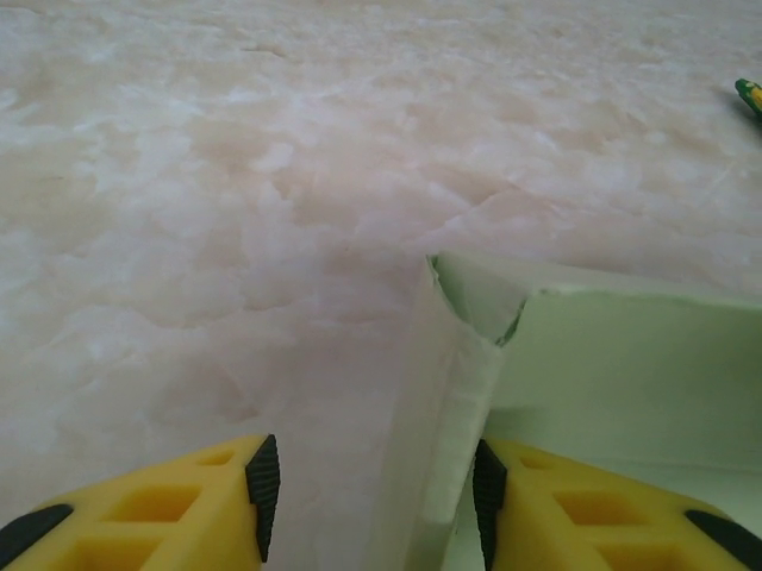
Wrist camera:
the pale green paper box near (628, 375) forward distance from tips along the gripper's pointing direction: 2.9cm
